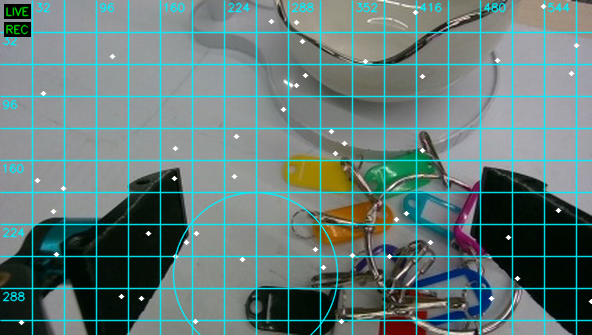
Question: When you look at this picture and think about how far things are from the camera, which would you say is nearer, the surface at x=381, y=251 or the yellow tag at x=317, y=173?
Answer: the surface at x=381, y=251

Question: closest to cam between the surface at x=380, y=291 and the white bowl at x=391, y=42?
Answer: the surface at x=380, y=291

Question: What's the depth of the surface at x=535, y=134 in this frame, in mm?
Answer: 203 mm

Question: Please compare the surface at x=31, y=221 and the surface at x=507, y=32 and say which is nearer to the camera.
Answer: the surface at x=31, y=221

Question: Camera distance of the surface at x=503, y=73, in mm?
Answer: 230 mm

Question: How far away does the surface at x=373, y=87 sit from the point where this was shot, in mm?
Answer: 163 mm

